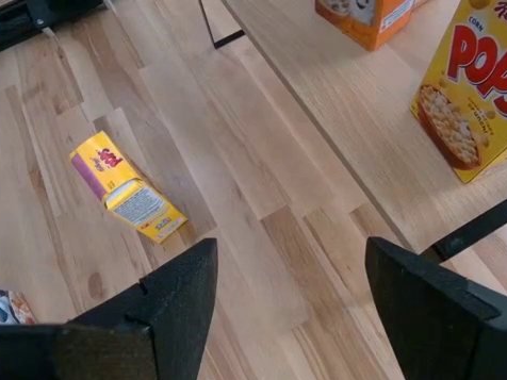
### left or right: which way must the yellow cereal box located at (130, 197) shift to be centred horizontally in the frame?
right

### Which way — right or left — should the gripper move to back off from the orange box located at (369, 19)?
left

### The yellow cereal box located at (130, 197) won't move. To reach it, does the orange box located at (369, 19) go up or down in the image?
down

